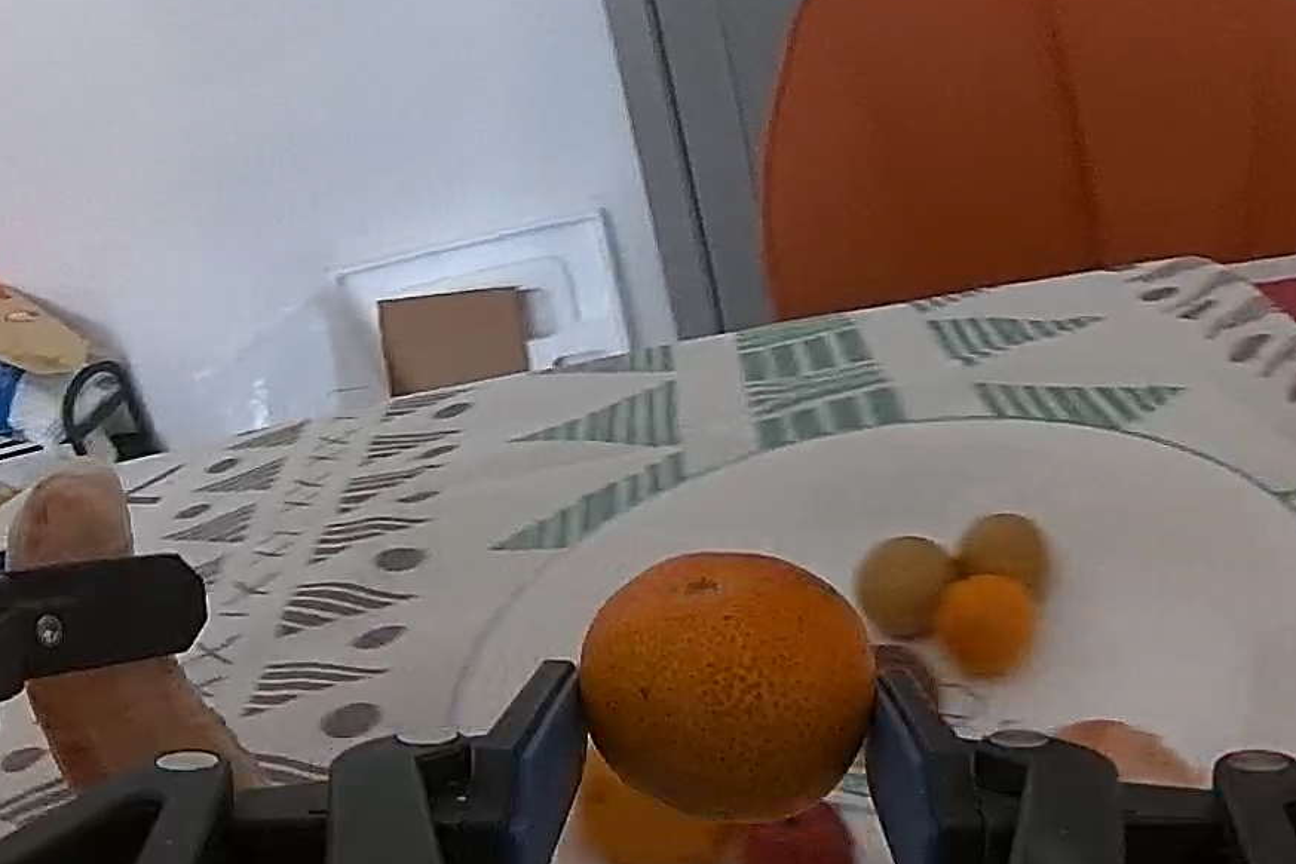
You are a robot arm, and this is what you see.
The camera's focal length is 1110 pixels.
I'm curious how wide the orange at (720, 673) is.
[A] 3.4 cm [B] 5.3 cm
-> [A]
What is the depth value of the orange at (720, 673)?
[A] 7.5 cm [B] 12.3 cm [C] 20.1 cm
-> [B]
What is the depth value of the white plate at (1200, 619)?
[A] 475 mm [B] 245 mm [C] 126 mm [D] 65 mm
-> [B]
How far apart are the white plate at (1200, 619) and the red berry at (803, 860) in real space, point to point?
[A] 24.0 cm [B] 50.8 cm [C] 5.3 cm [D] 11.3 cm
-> [D]
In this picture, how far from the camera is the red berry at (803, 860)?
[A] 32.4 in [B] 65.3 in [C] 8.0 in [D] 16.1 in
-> [C]
